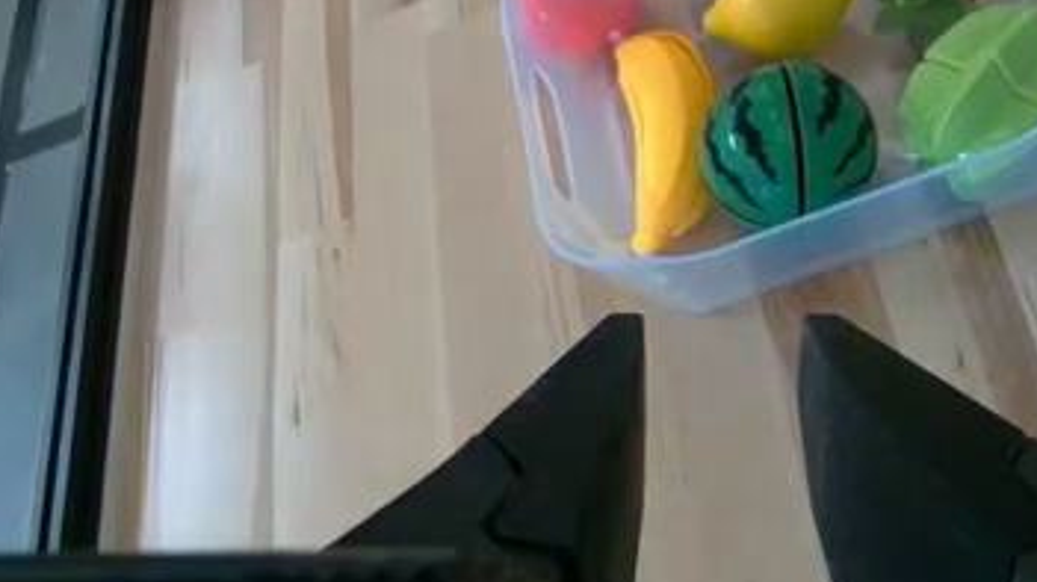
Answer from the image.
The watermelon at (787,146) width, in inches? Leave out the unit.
2.3
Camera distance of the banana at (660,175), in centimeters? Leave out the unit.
34.9
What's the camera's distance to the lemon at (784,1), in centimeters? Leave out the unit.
35.8
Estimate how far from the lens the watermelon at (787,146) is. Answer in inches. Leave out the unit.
12.8
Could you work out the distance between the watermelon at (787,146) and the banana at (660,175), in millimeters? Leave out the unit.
50
